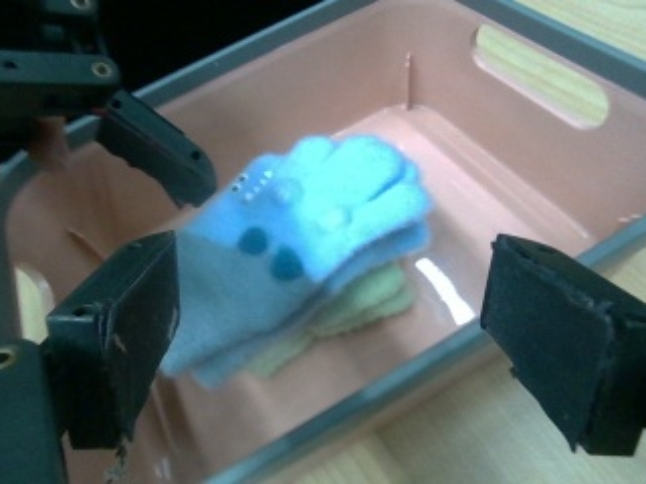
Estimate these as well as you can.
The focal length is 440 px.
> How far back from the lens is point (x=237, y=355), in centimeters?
16.3 cm from the camera.
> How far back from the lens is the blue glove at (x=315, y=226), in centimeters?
17.9 cm from the camera.
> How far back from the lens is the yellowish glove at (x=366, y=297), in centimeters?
19.7 cm from the camera.
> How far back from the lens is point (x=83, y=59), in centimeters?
12.0 cm from the camera.
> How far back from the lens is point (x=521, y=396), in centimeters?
20.0 cm from the camera.
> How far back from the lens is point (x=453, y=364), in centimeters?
13.4 cm from the camera.
